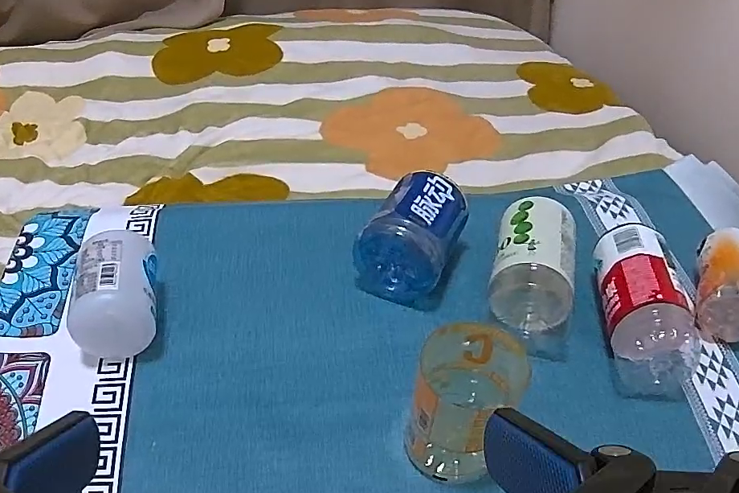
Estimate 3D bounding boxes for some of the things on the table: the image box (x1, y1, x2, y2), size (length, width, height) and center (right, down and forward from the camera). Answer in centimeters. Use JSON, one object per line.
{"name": "clear plastic bottle", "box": [404, 323, 531, 483], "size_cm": [5.5, 5.4, 8.0], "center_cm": [5.1, 9.0, 31.8]}
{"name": "white plastic bottle", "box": [65, 230, 157, 359], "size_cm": [7.0, 5.5, 5.8], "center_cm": [-16.3, 3.7, 37.4]}
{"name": "blue plastic bottle", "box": [353, 171, 467, 306], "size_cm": [8.0, 6.0, 6.1], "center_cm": [3.2, -0.2, 43.4]}

